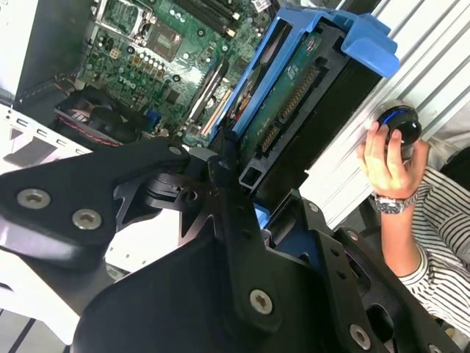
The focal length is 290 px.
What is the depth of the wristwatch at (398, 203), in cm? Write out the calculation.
Physical size ~ 6.6 cm
Endpoints: (376, 205), (414, 202)
Size in pixels = sqrt((414 - 376)**2 + (205 - 202)**2) = 38 px
Distance = focal length * physical size / size in pixels = 290 * 6.6 / 38 = 50.4 cm
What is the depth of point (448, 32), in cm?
41.3
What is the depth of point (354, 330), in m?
0.068
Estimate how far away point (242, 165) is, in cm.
13.1
